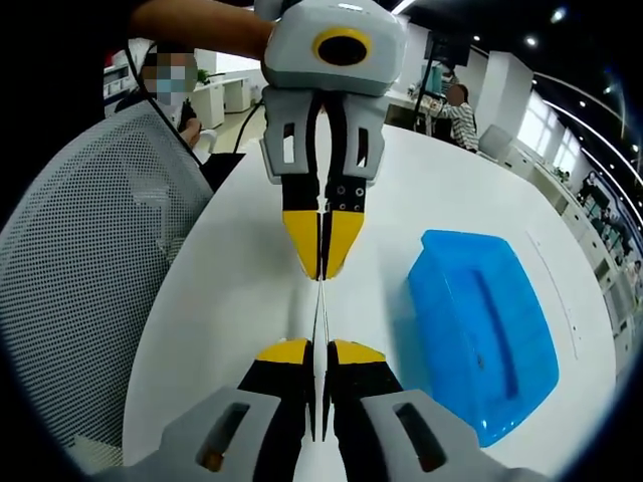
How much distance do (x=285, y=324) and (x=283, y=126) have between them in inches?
5.39

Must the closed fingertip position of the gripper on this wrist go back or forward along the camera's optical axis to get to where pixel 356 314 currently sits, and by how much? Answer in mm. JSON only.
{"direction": "forward", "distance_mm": 35}

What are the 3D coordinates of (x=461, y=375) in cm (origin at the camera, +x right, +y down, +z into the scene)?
(8.7, 8.1, 9.4)

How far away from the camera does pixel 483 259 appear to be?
185mm

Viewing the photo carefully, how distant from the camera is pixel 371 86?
0.10m

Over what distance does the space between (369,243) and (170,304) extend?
0.20 metres

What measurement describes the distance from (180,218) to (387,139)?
0.48 metres

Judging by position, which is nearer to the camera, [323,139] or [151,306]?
[151,306]

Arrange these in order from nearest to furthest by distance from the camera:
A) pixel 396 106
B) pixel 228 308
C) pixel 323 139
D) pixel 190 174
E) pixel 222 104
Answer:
pixel 228 308 → pixel 190 174 → pixel 323 139 → pixel 396 106 → pixel 222 104

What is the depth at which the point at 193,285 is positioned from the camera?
0.16 metres

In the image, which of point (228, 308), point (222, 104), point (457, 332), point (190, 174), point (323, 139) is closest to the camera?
point (457, 332)

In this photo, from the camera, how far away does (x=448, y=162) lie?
1.454 ft

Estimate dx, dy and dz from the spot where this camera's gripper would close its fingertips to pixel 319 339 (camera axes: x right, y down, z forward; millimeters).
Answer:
(-6, 7, 19)

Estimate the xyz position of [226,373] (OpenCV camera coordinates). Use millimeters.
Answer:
(-67, 88, 117)

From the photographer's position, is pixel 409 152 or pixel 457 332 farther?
pixel 409 152

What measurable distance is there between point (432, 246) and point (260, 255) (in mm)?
150

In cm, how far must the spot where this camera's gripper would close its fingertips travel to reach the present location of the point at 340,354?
3.9

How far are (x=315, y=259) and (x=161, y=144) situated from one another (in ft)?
0.73

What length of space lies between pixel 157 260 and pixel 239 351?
0.14 meters

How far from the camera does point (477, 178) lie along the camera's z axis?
416 mm

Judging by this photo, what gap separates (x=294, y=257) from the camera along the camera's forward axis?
0.635 feet

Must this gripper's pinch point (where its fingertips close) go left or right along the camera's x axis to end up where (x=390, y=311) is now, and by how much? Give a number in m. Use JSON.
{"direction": "right", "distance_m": 0.052}

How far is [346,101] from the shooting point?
4.49 inches

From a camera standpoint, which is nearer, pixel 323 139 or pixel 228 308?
pixel 228 308

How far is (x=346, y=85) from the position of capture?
0.337ft

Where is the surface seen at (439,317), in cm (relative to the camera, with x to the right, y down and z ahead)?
(8.7, 5.4, 13.5)

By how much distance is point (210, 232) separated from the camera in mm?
203
